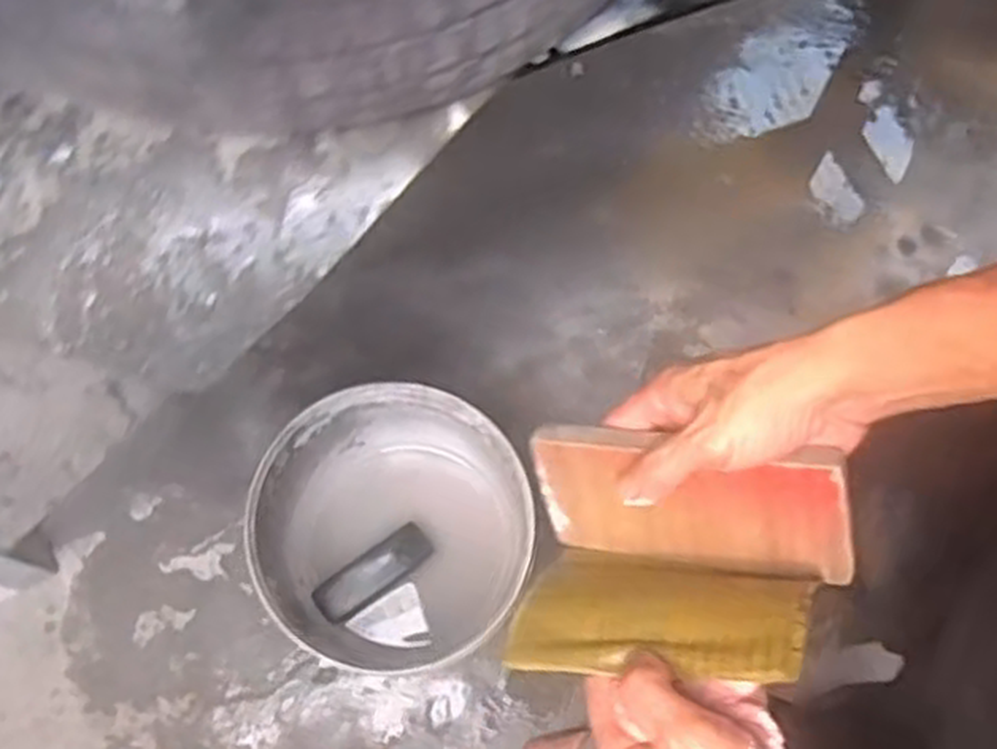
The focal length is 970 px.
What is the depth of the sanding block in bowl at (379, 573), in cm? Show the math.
Opposite edges: (319, 612), (428, 537)
Actual size ≈ 16.3 cm
Apparent size = √((428 - 319)² + (612 - 537)²) = 132 px
Distance = focal length × actual size / apparent size = 970 × 16.3 / 132 = 119.8 cm
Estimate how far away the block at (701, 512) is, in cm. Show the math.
Opposite edges: (539, 488), (851, 518)
Actual size ≈ 16.5 cm
Apparent size = √((851 - 539)² + (518 - 488)²) = 313 px
Distance = focal length × actual size / apparent size = 970 × 16.5 / 313 = 51.1 cm
